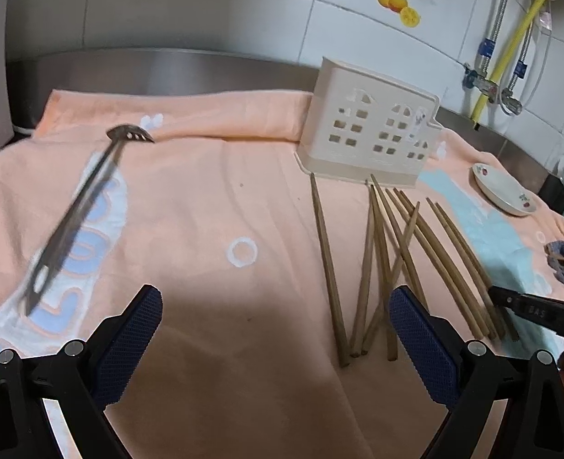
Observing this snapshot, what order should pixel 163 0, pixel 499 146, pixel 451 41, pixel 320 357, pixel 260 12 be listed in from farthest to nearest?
pixel 499 146 → pixel 451 41 → pixel 260 12 → pixel 163 0 → pixel 320 357

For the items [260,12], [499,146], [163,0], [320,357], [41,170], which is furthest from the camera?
[499,146]

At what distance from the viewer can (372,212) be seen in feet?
1.036

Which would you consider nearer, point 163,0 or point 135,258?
point 135,258

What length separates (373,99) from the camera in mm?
286

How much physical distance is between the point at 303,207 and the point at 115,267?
0.188 m

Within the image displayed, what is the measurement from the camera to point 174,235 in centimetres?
21.9

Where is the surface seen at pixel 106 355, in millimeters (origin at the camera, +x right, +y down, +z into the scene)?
(-50, 38, 64)

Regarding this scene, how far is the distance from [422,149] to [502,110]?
0.390 m

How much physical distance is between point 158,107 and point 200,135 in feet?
0.250

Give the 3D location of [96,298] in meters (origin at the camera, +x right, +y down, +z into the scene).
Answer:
(-0.122, 0.048, 0.154)

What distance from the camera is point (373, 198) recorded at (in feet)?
1.088

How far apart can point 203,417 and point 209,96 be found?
360 mm

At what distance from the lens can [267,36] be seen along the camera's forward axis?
33.4cm

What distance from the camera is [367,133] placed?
318mm

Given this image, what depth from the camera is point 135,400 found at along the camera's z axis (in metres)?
0.119

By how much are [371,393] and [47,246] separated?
25.8 cm

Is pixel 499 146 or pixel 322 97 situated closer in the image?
pixel 322 97

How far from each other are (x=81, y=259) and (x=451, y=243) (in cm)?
39.0

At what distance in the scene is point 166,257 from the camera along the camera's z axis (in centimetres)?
20.0

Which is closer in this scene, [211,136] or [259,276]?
[259,276]

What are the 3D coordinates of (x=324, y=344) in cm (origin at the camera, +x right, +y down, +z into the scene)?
(2.9, 7.8, 17.9)

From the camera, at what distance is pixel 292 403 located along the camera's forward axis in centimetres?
14.3
